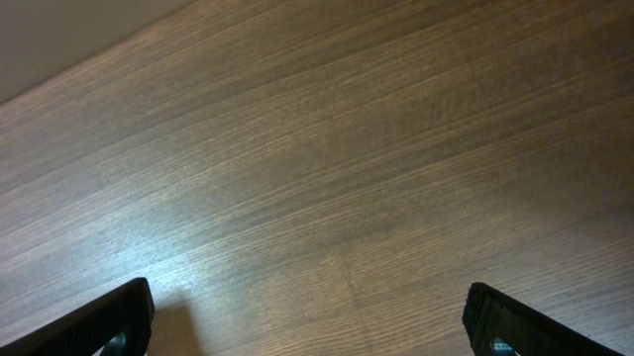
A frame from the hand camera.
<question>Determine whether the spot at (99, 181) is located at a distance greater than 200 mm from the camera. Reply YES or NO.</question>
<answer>YES</answer>
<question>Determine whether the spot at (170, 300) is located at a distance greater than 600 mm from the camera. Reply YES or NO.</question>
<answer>NO</answer>
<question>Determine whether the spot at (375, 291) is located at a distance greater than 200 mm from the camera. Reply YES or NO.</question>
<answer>YES</answer>
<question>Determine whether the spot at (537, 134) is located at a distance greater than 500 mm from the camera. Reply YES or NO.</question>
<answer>NO</answer>
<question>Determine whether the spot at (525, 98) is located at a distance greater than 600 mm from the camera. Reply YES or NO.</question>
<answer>NO</answer>
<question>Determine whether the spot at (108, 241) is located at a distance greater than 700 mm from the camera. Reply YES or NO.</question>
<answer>NO</answer>
